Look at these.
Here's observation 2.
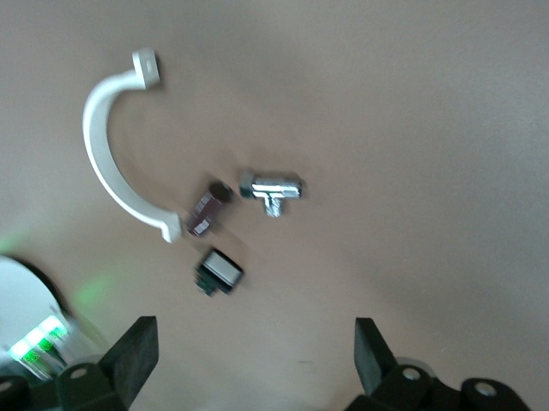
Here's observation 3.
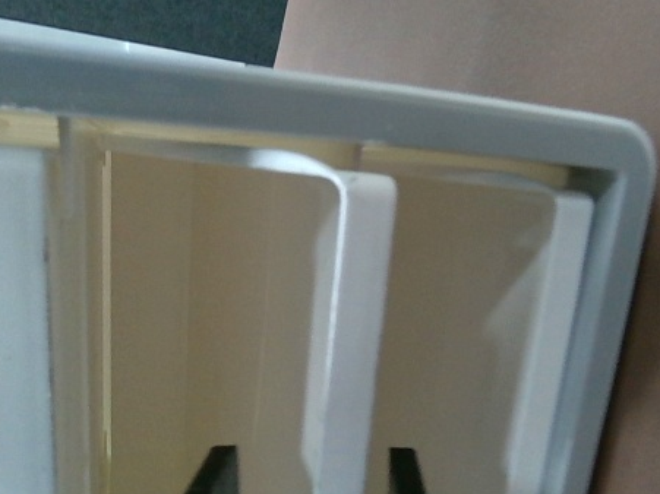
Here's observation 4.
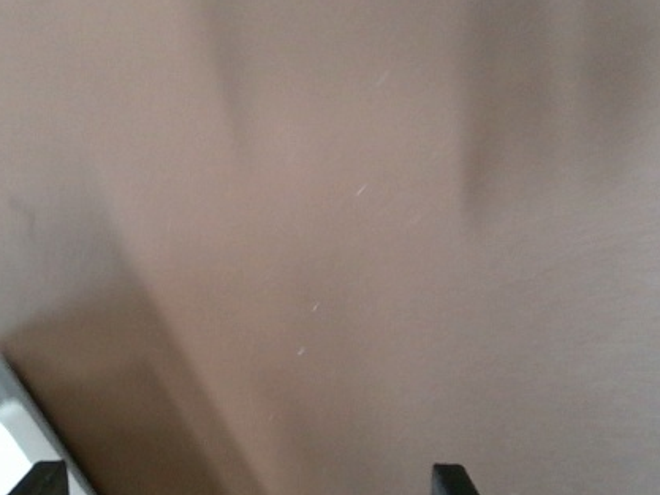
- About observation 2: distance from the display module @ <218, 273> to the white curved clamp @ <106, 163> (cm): 18
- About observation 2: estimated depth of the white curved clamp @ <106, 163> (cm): 38
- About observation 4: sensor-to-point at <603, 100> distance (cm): 19
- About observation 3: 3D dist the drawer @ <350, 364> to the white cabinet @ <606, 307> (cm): 8
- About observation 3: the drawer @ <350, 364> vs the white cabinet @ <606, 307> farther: white cabinet
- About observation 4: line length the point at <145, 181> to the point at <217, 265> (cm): 5
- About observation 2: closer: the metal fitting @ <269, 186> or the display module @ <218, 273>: metal fitting
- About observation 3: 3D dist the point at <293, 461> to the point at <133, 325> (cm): 11
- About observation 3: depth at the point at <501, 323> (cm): 18
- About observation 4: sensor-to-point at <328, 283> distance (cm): 26
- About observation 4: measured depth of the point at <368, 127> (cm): 23
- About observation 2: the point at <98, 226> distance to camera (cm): 45
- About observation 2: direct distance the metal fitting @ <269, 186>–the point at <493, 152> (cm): 19
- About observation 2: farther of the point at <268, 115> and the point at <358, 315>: point at <358, 315>
